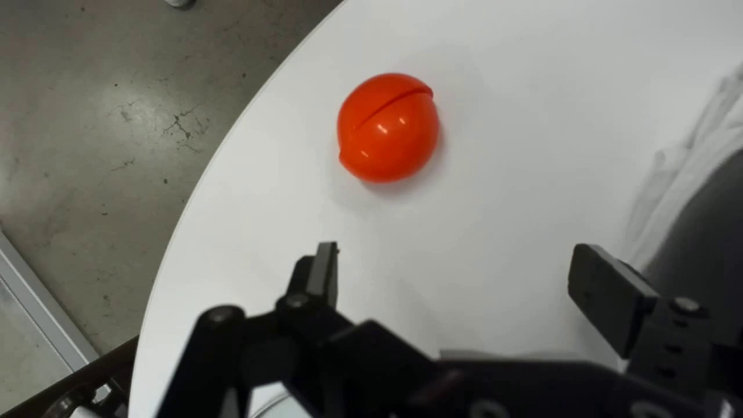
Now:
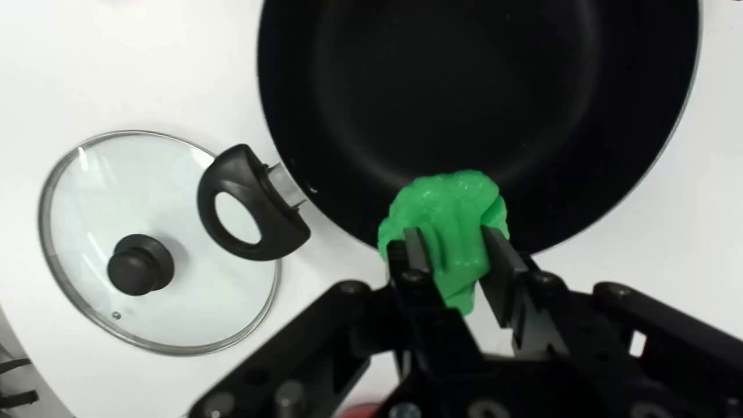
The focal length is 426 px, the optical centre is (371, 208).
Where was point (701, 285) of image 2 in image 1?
out of view
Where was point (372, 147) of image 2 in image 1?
out of view
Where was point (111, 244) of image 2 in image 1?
out of view
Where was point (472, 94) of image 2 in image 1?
out of view
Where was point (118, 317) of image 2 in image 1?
out of view
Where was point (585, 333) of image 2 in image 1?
on the gripper
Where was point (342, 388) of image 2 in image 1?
on the gripper
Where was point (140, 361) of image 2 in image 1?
out of view
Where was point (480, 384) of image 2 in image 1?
on the gripper
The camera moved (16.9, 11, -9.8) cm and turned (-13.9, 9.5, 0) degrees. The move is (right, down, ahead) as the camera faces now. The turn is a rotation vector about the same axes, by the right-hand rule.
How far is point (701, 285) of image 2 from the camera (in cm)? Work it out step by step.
Same point in image 1: out of view, so can't triangulate
Estimated depth ≈ 39.7 cm
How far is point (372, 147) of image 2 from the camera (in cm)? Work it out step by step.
Same point in image 1: out of view, so can't triangulate
Estimated depth ≈ 36.7 cm
